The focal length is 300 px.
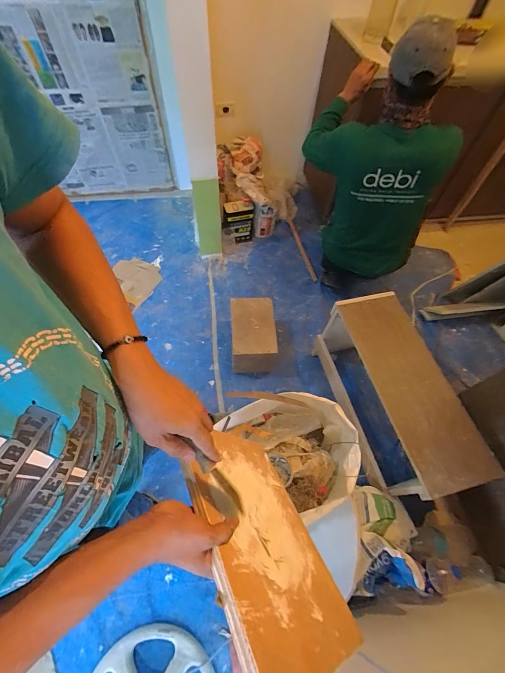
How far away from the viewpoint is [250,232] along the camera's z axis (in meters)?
1.856

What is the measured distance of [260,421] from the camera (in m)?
0.827

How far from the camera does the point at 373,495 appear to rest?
1.001 m

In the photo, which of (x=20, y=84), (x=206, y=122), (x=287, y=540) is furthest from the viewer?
(x=206, y=122)

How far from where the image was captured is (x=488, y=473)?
888 millimetres

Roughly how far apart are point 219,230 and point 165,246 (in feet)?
1.239

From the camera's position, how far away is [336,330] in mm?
1269

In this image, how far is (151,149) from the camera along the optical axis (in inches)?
73.30

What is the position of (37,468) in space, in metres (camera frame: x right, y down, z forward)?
(-0.168, 0.103, 0.237)

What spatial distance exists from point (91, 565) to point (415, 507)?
133.3cm

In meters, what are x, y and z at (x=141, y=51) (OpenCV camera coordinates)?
(-0.528, -1.353, 1.434)

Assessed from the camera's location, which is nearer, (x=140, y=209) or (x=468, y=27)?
(x=468, y=27)

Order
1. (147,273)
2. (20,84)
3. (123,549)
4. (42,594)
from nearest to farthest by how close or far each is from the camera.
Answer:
(20,84) → (42,594) → (123,549) → (147,273)

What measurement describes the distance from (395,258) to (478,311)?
59.8cm

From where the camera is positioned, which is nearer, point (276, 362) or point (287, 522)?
point (287, 522)

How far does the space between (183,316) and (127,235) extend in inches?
29.40

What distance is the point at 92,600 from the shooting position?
302 mm

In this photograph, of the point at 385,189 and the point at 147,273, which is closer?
the point at 385,189

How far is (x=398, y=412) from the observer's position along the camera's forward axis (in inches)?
38.73

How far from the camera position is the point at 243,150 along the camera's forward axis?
1.795 metres

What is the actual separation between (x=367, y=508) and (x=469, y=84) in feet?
5.851

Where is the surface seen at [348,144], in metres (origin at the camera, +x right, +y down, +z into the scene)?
(0.367, -0.737, 1.160)

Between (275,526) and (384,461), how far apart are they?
101.4cm
